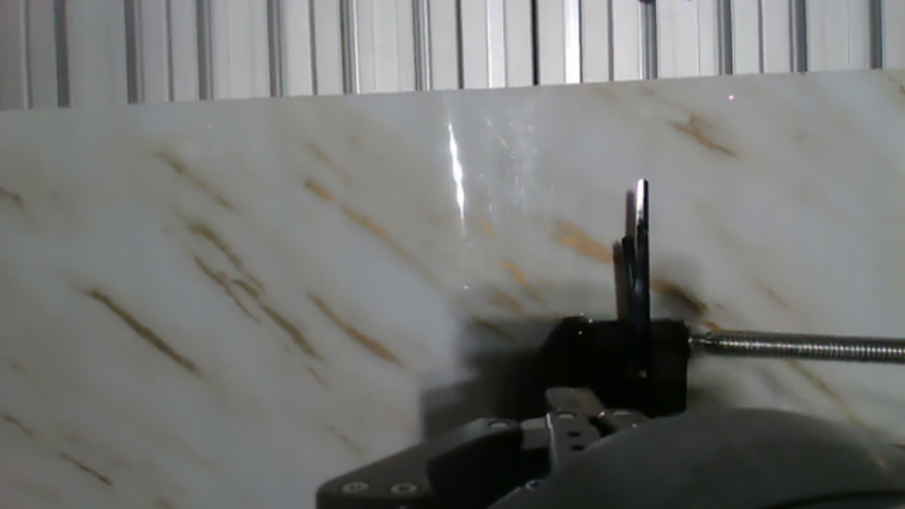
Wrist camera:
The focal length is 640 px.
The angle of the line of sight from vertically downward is 3°.
